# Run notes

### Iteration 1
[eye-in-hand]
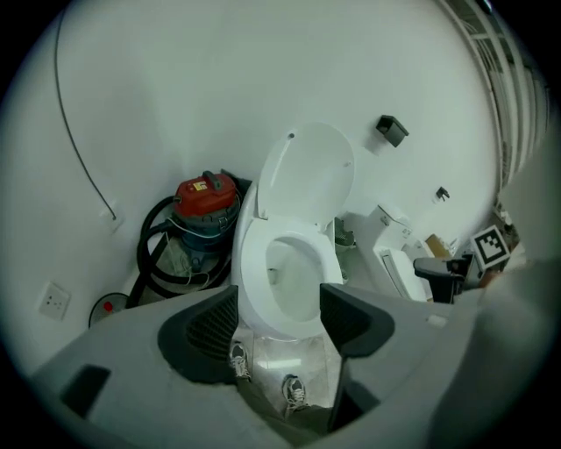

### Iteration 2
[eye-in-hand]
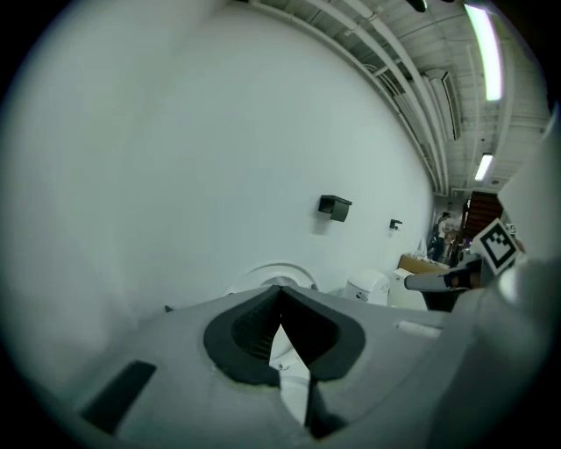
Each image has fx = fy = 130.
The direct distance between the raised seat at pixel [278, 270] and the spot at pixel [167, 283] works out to 590 mm.
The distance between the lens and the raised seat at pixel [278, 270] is 372 mm.
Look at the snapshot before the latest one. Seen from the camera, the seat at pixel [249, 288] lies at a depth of 328 mm.
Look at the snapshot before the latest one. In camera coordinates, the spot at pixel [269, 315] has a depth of 295 mm.
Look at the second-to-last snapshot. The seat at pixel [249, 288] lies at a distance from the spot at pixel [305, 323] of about 179 mm.
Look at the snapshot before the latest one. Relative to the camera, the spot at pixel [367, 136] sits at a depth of 661 mm.
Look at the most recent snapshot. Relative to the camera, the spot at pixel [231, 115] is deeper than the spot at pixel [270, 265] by 145 mm.
